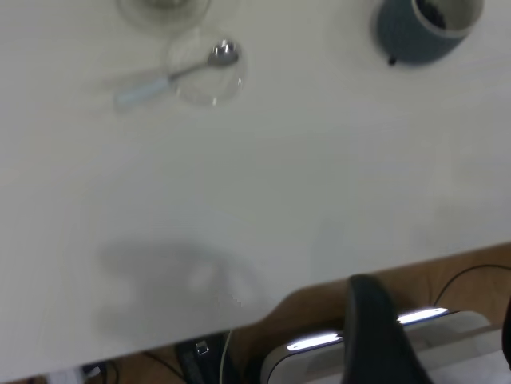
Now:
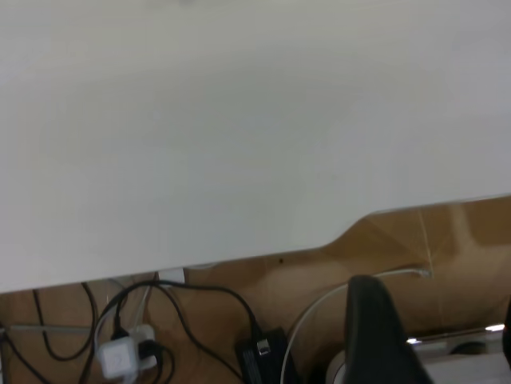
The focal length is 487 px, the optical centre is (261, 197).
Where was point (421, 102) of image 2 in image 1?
[332, 192]
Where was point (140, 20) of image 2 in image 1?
[79, 127]
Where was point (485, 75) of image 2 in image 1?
[382, 166]
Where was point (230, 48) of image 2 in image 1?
[166, 150]
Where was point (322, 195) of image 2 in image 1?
[255, 278]
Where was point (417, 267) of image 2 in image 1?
hidden
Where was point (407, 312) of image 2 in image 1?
[329, 302]
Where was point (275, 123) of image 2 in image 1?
[210, 217]
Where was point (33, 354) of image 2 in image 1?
out of view
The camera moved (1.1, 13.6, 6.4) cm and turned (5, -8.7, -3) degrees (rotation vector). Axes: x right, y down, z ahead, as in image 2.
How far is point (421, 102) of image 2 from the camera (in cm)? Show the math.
Match in image 1: (332, 192)
Lens distortion: small
With the camera's turn undone = (332, 192) rotated by (-5, 8.7, 3) degrees = (409, 241)
Shift in y = 241 - 102 = 139 px
Pixels from centre = 241 - 197 = 44 px
Depth = (focal length * move down - pixels from centre * move ahead) / shift = (487 * 13.6 - 44 * 6.4) / 139 = (6623.2 - 281.6) / 139 = 6341.6 / 139 = 45.6 cm
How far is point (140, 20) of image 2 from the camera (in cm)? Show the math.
Match in image 1: (79, 127)
Lens distortion: small
With the camera's turn undone = (79, 127) rotated by (-5, 8.7, 3) degrees = (163, 165)
Shift in y = 165 - 20 = 145 px
Pixels from centre = 165 - 197 = -32 px
Depth = (focal length * move down - pixels from centre * move ahead) / shift = (487 * 13.6 - (-32) * 6.4) / 145 = (6623.2 - (-204.8)) / 145 = 6828 / 145 = 47.1 cm
